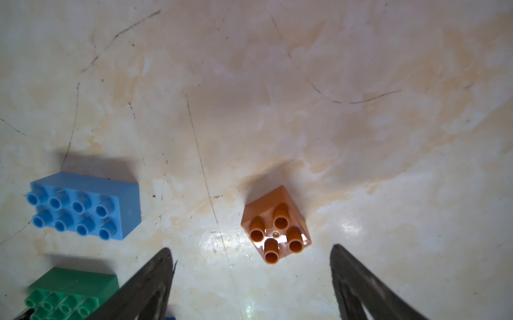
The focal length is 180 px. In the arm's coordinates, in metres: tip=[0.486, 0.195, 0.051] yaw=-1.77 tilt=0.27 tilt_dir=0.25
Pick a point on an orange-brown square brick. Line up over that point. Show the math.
Orange-brown square brick: at (275, 224)
Going straight down, the gripper lands at: (254, 240)
Error right in the image ≈ 0.012 m
Error up in the image ≈ 0.012 m
Image right, in the arm's axes = (cos(yaw), sin(yaw)) = (cos(-1.77), sin(-1.77)) = (-0.198, -0.980)
Image up, in the arm's axes = (-sin(yaw), cos(yaw)) = (0.980, -0.198)
Move = error right × image right + error up × image up = 0.012 × (-0.198, -0.980) + 0.012 × (0.980, -0.198) = (0.009, -0.014) m
New position = tip + move = (0.486, 0.195) + (0.009, -0.014) = (0.495, 0.181) m
Distance to move = √(0.009² + (-0.014)²) = 0.017 m
Lined up already (within 0.02 m)? 0.017 < 0.02, so yes
